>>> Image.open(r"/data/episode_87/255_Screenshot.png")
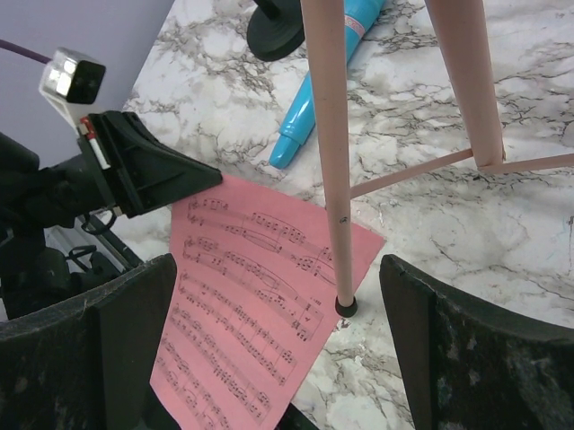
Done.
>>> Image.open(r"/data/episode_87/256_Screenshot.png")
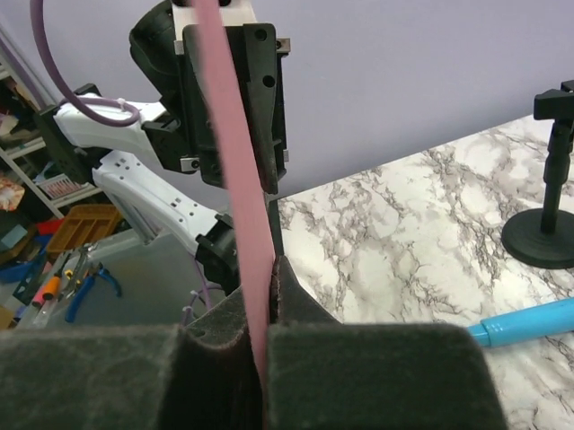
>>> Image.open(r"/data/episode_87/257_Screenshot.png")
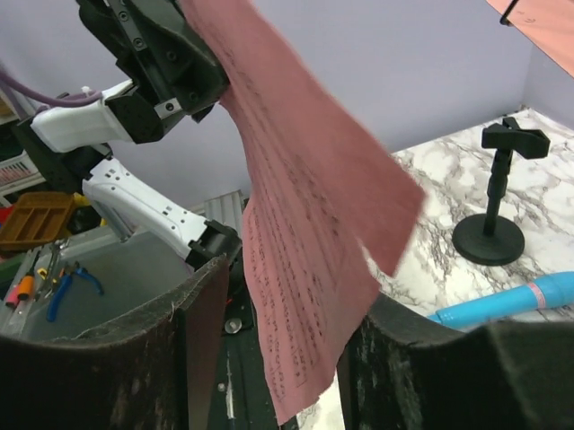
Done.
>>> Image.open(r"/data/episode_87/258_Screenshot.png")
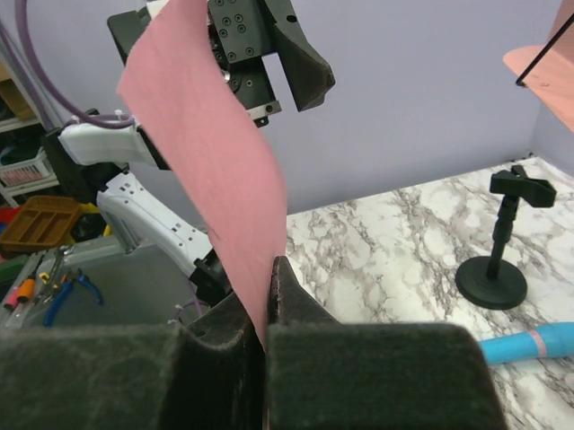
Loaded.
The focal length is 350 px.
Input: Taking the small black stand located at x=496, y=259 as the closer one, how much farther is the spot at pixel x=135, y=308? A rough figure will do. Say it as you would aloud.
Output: sixteen centimetres
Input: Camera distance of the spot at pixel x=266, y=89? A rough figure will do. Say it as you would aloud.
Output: twenty-nine centimetres
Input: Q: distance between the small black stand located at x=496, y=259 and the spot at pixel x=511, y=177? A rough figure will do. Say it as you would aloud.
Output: sixteen centimetres
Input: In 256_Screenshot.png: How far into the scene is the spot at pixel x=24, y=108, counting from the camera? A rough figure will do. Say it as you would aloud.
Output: one hundred ninety-six centimetres
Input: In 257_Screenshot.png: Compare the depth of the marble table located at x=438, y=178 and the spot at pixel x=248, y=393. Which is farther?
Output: the marble table located at x=438, y=178
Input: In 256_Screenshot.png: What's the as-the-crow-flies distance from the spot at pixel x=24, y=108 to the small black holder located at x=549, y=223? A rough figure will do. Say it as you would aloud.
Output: two hundred forty-four centimetres
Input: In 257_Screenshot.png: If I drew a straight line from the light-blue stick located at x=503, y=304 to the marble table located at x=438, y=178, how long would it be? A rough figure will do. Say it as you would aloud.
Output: thirty-three centimetres
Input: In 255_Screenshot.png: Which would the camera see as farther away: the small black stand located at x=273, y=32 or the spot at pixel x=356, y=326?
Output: the small black stand located at x=273, y=32
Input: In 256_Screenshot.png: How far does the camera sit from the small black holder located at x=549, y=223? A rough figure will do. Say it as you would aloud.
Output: forty-seven centimetres
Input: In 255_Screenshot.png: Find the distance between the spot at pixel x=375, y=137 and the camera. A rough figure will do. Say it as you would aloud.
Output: thirty-six centimetres
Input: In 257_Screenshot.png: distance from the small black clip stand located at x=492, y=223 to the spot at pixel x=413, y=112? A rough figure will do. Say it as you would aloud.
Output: thirty-seven centimetres
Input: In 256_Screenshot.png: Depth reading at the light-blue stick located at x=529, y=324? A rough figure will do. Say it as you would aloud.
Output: thirty-nine centimetres
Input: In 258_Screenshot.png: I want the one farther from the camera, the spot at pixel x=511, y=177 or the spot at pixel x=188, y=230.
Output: the spot at pixel x=188, y=230
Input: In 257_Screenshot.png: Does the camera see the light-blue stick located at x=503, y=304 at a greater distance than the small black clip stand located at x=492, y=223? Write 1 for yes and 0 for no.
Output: 0
